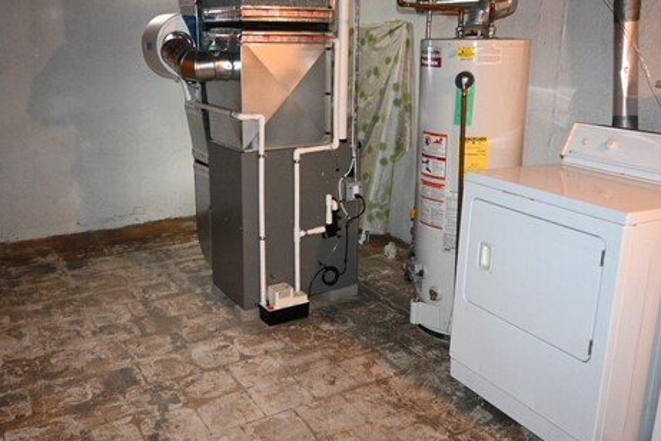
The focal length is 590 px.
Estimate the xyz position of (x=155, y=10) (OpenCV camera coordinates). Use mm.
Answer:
(-1397, -1669, 4592)

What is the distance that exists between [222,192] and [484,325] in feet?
5.25

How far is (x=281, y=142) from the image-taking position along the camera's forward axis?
10.5ft

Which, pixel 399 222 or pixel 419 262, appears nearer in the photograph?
pixel 419 262

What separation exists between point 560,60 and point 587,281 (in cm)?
166

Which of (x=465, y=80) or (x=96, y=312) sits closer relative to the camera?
(x=465, y=80)

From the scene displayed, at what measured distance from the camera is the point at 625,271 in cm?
196

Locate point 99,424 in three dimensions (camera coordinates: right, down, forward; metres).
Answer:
(-0.95, 0.83, 2.44)

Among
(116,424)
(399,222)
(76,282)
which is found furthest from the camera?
(399,222)

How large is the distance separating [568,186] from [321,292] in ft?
5.58

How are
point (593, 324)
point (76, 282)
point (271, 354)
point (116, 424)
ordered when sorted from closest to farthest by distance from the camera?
1. point (593, 324)
2. point (116, 424)
3. point (271, 354)
4. point (76, 282)

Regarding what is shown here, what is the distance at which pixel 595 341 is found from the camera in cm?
204

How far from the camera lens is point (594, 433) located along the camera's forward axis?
212 cm

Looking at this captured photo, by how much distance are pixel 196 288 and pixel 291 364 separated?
112cm

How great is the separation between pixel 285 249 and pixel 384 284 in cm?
84

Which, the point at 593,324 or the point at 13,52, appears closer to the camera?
the point at 593,324

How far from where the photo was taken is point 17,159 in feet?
14.3

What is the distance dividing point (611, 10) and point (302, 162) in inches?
69.0

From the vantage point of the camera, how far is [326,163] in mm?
3357

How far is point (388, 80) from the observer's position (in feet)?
14.4

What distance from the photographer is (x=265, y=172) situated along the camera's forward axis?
3.13m

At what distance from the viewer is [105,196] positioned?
4742mm

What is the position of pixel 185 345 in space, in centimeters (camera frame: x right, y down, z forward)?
(-75, 64, 306)
